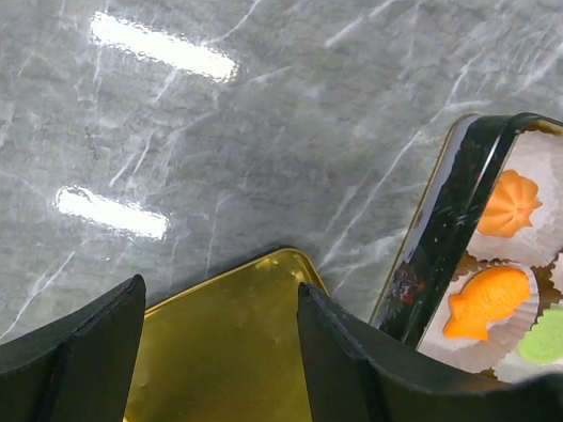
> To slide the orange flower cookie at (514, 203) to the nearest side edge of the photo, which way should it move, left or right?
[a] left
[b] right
b
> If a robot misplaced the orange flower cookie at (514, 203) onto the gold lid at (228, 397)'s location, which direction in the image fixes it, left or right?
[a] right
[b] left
a
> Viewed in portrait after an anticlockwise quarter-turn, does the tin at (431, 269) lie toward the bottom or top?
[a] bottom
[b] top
b
